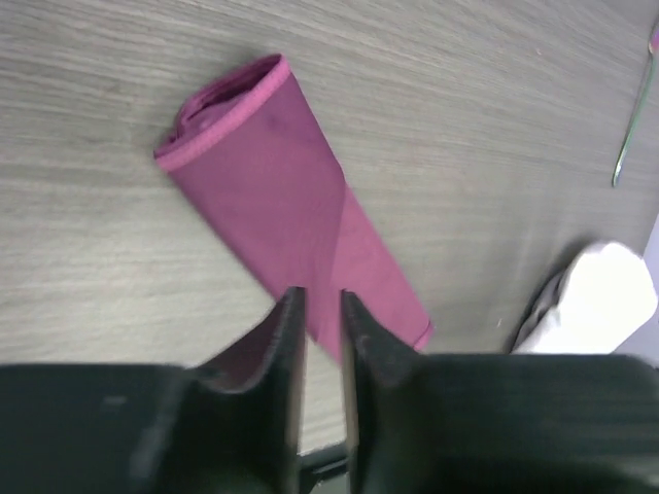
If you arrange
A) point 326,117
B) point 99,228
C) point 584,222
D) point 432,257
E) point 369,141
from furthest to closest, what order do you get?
point 584,222
point 432,257
point 369,141
point 326,117
point 99,228

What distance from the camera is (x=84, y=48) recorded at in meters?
0.186

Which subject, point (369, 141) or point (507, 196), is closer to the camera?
point (369, 141)

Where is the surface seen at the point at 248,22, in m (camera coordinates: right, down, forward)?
(-0.045, -0.125, 0.221)

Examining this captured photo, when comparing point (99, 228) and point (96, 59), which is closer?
point (96, 59)

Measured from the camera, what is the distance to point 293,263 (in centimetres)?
25.9

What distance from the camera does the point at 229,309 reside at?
0.268m

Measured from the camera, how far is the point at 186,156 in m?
0.202

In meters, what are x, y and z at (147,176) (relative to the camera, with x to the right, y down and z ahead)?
(-0.099, -0.039, 0.217)

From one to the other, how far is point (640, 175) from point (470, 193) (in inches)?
13.96

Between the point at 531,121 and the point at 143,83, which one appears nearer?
the point at 143,83

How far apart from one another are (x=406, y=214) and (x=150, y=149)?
0.645 feet

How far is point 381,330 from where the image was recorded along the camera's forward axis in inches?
4.03

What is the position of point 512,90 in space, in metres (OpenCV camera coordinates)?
(0.160, -0.141, 0.354)

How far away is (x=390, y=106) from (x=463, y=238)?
0.153 metres

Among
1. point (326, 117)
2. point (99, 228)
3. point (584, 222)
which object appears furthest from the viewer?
point (584, 222)

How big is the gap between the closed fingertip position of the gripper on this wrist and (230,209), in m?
0.104

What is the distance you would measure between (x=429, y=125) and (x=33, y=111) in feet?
0.830

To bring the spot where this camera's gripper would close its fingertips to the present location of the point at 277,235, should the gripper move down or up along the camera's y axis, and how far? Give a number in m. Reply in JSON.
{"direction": "up", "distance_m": 0.027}

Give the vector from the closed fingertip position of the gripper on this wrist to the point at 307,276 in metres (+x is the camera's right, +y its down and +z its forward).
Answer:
(-0.012, 0.000, 0.117)

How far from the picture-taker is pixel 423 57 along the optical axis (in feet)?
0.956

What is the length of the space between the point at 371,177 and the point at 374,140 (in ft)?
0.087

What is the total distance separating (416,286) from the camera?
0.363 meters

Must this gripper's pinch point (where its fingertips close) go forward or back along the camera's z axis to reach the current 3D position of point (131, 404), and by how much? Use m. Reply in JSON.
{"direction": "back", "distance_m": 0.118}

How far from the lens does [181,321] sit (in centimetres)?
25.3

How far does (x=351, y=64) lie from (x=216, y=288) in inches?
6.69

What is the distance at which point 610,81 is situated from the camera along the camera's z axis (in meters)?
0.435
